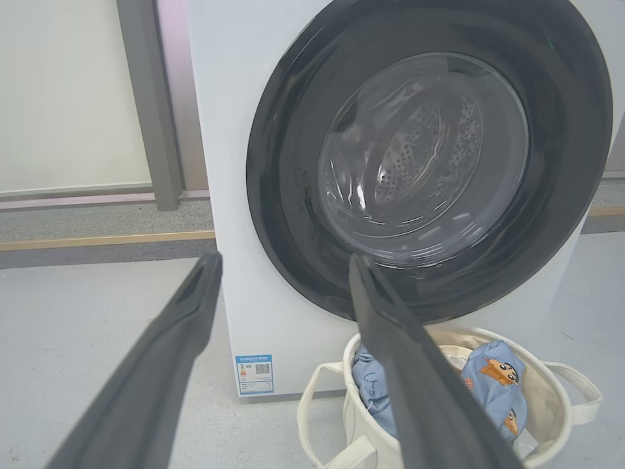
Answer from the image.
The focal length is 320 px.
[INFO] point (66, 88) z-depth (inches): 42
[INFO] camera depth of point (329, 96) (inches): 15
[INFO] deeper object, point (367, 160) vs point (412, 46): point (367, 160)
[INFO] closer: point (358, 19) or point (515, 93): point (358, 19)
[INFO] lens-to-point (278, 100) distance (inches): 14
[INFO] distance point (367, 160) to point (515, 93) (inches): 8
